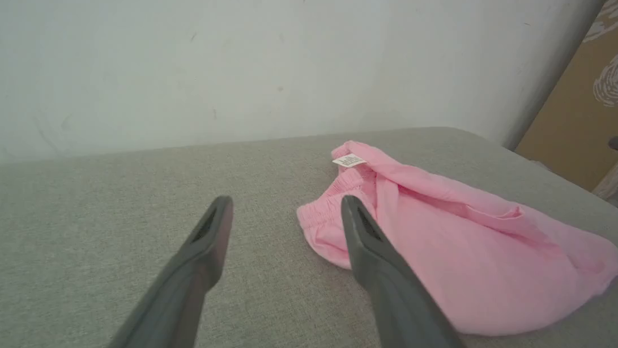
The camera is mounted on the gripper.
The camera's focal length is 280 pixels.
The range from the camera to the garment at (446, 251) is 23.3 cm.
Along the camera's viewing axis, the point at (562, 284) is 21.9 cm out.
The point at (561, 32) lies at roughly 78.3 cm from the camera.
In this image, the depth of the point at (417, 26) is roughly 57.4 cm.
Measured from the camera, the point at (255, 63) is 48.0 cm away.
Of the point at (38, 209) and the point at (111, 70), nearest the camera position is the point at (38, 209).
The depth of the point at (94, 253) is 19.9 cm.
